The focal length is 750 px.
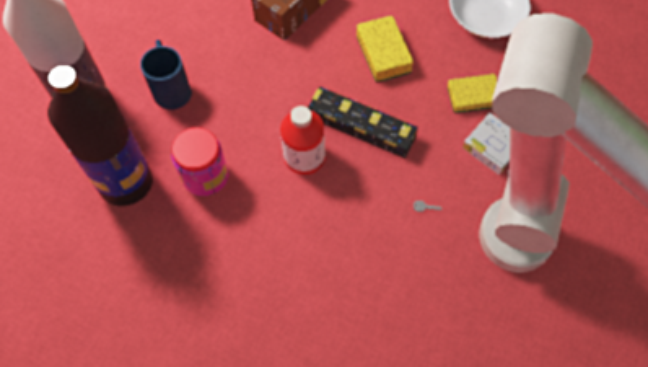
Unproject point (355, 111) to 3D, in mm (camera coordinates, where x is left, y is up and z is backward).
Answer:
(-55, 122, -1270)

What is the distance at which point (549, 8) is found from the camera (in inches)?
55.17

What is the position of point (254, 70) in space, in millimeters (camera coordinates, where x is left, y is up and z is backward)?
(121, 201, -1350)

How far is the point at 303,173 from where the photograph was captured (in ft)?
4.126

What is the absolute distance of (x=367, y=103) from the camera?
1.318m

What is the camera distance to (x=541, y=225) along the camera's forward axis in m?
1.039

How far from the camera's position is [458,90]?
129.8 cm

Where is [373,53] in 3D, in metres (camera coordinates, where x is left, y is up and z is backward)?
(-0.089, 0.231, -1.318)

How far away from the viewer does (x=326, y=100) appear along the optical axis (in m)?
1.281

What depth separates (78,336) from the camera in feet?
3.796

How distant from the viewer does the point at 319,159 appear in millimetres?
1236

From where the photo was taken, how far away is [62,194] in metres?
1.255
